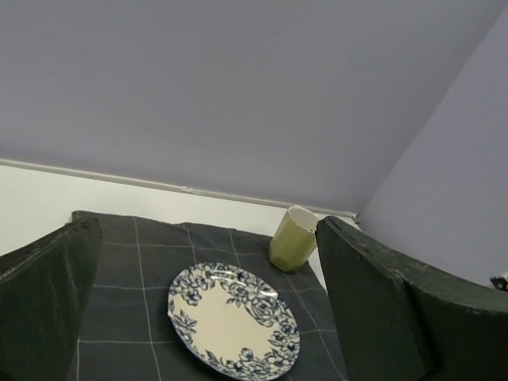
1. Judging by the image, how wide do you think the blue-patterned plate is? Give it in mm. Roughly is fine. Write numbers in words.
Two hundred twelve millimetres
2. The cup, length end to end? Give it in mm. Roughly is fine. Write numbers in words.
One hundred twenty-seven millimetres
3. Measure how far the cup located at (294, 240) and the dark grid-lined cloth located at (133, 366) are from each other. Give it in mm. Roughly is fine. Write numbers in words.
Three hundred sixty-four millimetres
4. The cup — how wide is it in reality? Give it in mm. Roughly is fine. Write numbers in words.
Seventy-four millimetres
